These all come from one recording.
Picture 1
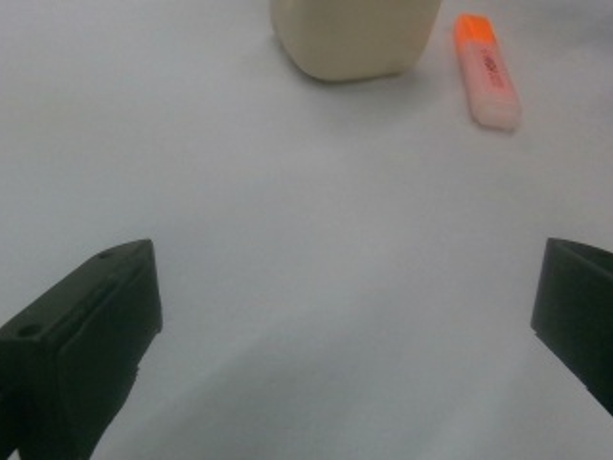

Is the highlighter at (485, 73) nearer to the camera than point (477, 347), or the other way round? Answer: point (477, 347)
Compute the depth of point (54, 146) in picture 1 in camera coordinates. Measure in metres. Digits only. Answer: 0.189
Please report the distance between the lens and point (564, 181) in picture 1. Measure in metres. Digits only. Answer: 0.208
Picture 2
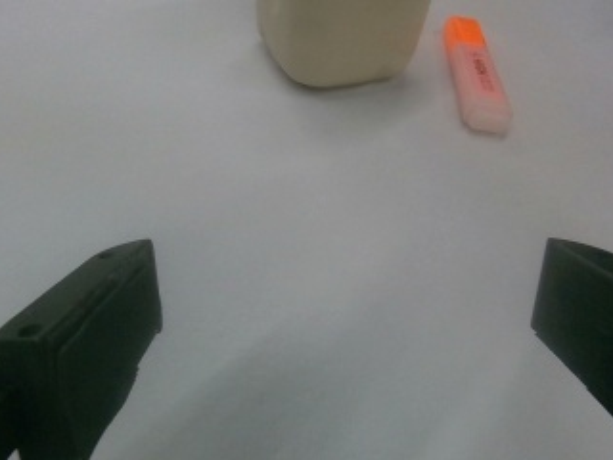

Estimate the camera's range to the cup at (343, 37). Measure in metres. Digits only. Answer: 0.210
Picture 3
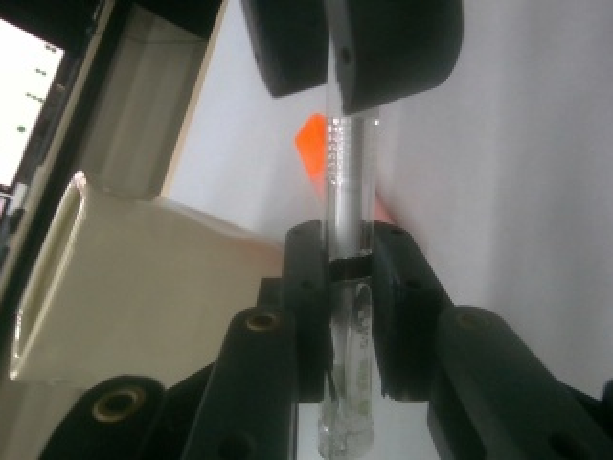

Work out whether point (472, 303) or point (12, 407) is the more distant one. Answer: point (12, 407)
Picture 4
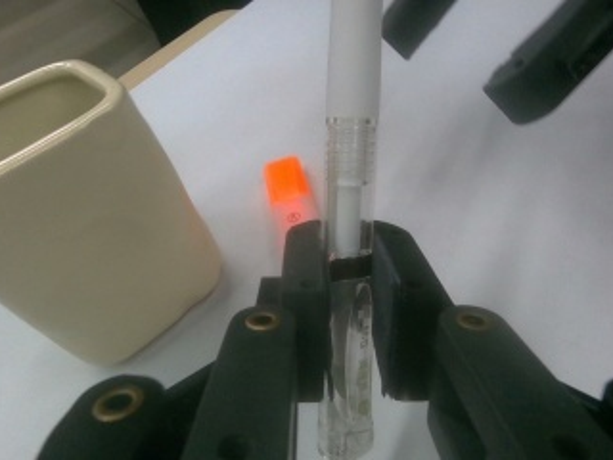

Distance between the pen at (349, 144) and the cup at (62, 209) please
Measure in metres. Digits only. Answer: 0.107
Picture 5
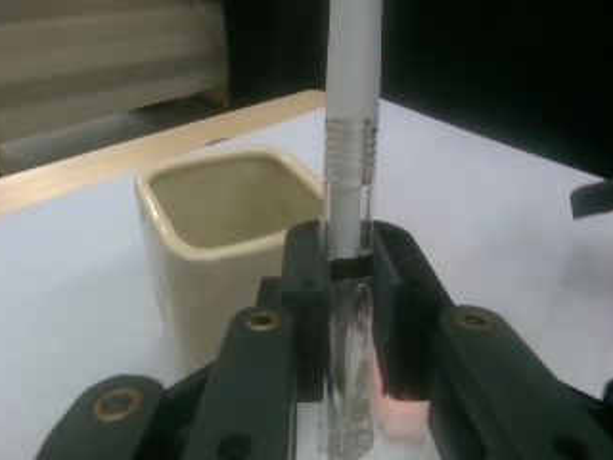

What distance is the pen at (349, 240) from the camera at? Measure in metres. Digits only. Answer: 0.094
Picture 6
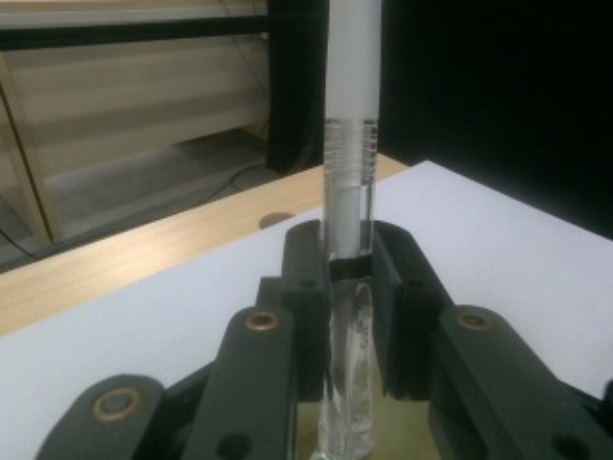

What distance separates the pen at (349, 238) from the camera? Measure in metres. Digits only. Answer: 0.092
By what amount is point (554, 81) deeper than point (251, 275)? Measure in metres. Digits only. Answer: 0.244
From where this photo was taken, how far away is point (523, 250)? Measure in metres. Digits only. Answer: 0.425
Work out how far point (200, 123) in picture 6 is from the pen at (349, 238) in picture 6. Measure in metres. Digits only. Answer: 1.660
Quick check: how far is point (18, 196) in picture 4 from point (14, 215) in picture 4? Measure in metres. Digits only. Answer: 0.007
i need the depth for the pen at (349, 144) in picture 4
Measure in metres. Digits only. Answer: 0.086
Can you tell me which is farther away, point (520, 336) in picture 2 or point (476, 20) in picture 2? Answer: point (476, 20) in picture 2
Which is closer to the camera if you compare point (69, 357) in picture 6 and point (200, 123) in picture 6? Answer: point (69, 357) in picture 6
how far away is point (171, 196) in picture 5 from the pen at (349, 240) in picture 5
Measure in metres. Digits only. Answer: 0.141
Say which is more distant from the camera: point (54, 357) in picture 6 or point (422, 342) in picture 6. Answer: point (54, 357) in picture 6
